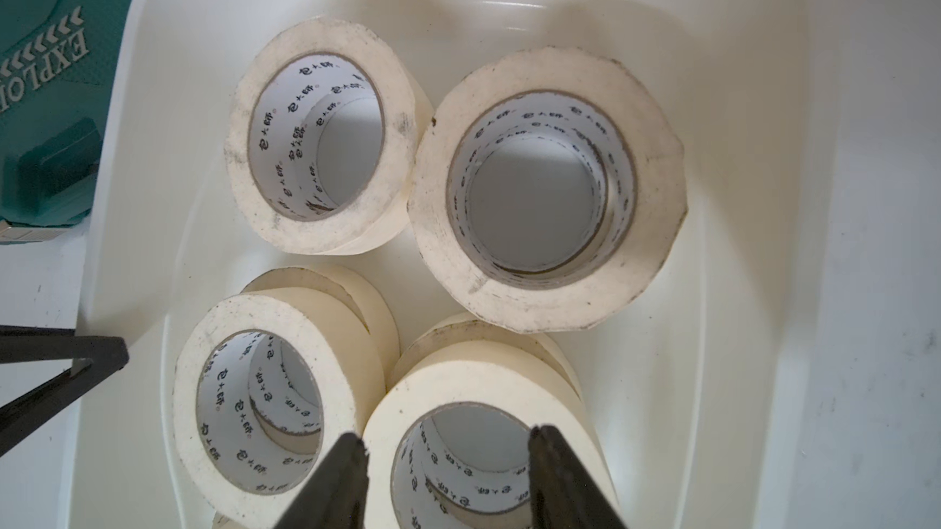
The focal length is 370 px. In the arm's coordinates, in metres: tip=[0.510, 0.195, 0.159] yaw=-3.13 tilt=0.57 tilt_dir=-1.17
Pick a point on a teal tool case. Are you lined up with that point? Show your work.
Teal tool case: pixel (23, 42)
Spot straight below the gripper: (475, 382)
Gap right in the image ≈ -0.347 m
Gap up in the image ≈ 0.201 m
Image right, in the arm's axes = (cos(yaw), sin(yaw)) = (cos(-3.13), sin(-3.13)) = (-1.000, -0.012)
Image up, in the arm's axes = (-sin(yaw), cos(yaw)) = (0.012, -1.000)
Move = gap right * image right + gap up * image up = -0.347 * (-1.000, -0.012) + 0.201 * (0.012, -1.000) = (0.349, -0.197) m
Target = tip + move = (0.510, 0.195) + (0.349, -0.197) = (0.859, -0.002) m
Length of the move = sqrt(0.349^2 + (-0.197)^2) = 0.401 m
Lined up (within 0.02 m)? 0.401 >= 0.02, so no
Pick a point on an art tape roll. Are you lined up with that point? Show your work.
Art tape roll: pixel (326, 76)
Spot straight below the gripper: (475, 382)
Gap right in the image ≈ -0.086 m
Gap up in the image ≈ 0.145 m
Image right, in the arm's axes = (cos(yaw), sin(yaw)) = (cos(-3.13), sin(-3.13)) = (-1.000, -0.012)
Image up, in the arm's axes = (-sin(yaw), cos(yaw)) = (0.012, -1.000)
Move = gap right * image right + gap up * image up = -0.086 * (-1.000, -0.012) + 0.145 * (0.012, -1.000) = (0.088, -0.144) m
Target = tip + move = (0.510, 0.195) + (0.088, -0.144) = (0.598, 0.051) m
Length of the move = sqrt(0.088^2 + (-0.144)^2) = 0.169 m
Lined up (within 0.02 m)? 0.169 >= 0.02, so no
